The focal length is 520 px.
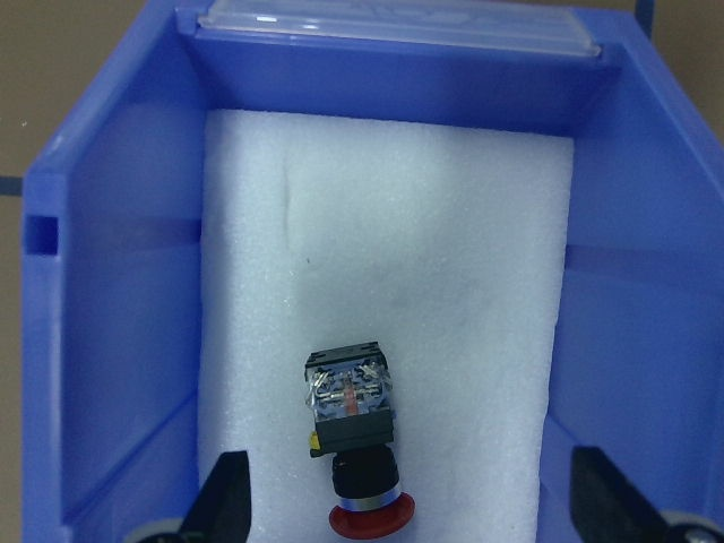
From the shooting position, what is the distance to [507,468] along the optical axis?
24.9 cm

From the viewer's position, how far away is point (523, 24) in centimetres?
21.0

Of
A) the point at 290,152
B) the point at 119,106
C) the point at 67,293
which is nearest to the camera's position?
the point at 67,293

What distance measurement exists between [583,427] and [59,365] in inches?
7.55

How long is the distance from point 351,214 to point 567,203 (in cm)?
10.0

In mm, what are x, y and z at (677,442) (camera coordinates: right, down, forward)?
(94, 51, 157)

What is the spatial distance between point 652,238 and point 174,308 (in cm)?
18.1

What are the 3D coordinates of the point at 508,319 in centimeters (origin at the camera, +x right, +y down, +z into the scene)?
(6.7, 2.1, 24.4)

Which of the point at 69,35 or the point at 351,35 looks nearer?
the point at 351,35

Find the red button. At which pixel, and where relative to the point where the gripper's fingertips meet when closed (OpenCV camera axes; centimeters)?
(353, 434), offset (-1.7, 0.9, 5.6)

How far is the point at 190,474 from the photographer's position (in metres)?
0.241

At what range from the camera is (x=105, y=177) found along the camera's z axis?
15.5 centimetres

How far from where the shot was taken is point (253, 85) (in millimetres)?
222

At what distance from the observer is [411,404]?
246 mm

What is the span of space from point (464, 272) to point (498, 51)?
0.094 meters

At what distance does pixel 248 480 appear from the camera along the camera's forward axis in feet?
0.474

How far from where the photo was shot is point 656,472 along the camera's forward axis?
6.54 inches

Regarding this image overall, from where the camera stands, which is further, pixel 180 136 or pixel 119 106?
pixel 180 136
